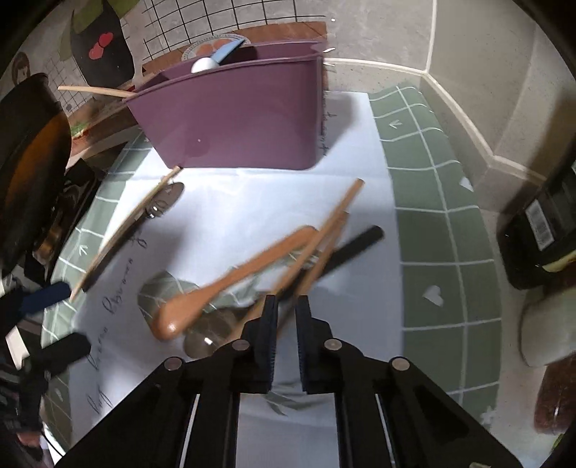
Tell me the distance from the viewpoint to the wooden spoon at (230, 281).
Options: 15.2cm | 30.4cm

15.2cm

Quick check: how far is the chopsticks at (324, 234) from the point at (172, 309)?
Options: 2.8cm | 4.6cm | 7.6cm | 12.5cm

12.5cm

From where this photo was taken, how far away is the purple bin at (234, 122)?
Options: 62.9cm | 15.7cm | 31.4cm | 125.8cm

15.7cm

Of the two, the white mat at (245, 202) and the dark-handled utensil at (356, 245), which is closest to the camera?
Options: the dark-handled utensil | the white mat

the dark-handled utensil

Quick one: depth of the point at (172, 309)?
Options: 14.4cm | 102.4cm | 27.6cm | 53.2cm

14.4cm

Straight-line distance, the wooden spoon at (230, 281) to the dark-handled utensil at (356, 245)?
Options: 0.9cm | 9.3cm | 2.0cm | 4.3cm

9.3cm

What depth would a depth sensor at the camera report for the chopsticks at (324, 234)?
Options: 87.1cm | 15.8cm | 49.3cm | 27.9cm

15.8cm

